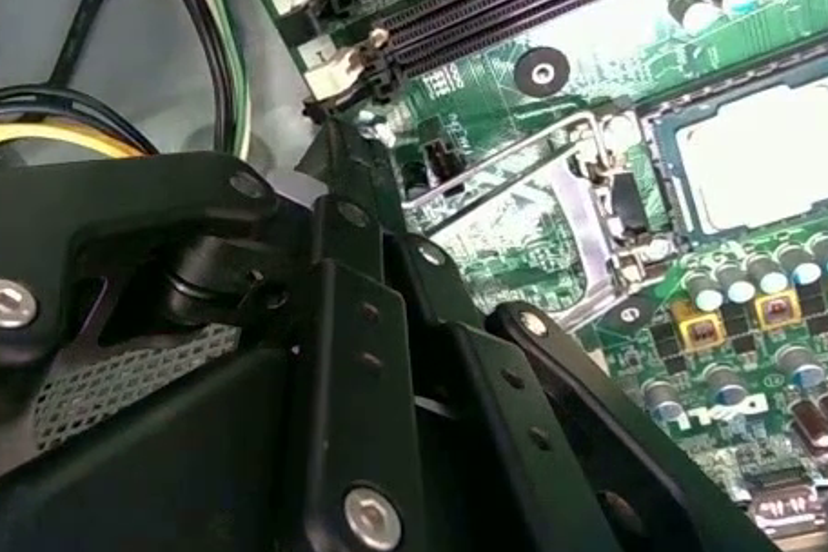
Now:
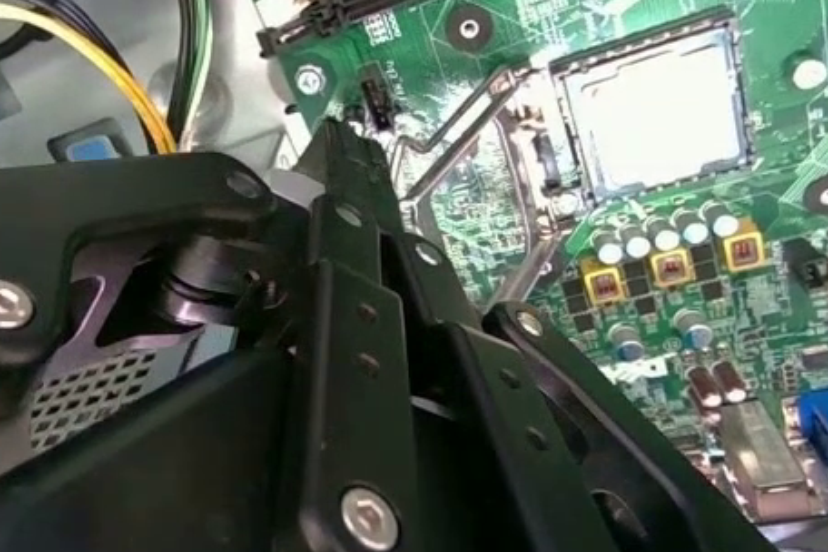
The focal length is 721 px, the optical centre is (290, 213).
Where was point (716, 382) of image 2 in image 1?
[825, 417]
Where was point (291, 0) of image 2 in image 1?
[344, 69]
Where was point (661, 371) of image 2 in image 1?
[761, 407]
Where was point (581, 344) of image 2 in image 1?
[672, 385]
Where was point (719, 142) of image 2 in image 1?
out of view
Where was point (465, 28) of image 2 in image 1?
[538, 73]
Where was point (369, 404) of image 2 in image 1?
on the gripper
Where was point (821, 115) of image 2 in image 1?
out of view
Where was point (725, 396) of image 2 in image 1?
out of view
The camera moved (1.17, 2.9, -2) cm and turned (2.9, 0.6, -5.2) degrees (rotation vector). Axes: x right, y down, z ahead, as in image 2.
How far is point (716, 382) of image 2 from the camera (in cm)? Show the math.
In image 1: (825, 417)
Lens distortion: small
Corrected for the turn = (825, 417) rotated by (-2.9, -0.6, 5.2) degrees = (800, 503)
Disparity in y = 503 − 382 = 121 px
Pixels from centre = 503 − 213 = 290 px
Depth = (focal length × move down − pixels from centre × move ahead) / disparity = (721 × 2.9 − 290 × (-2)) / 121 = (2090.9 − (-580)) / 121 = 2670.9 / 121 = 22.1 cm
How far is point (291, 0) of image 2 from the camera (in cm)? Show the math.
In image 1: (344, 69)
Lens distortion: small
Corrected for the turn = (344, 69) rotated by (-2.9, -0.6, 5.2) degrees = (347, 112)
Disparity in y = 112 − 0 = 112 px
Pixels from centre = 112 − 213 = -101 px
Depth = (focal length × move down − pixels from centre × move ahead) / disparity = (721 × 2.9 − (-101) × (-2)) / 112 = (2090.9 − 202) / 112 = 1888.9 / 112 = 16.9 cm
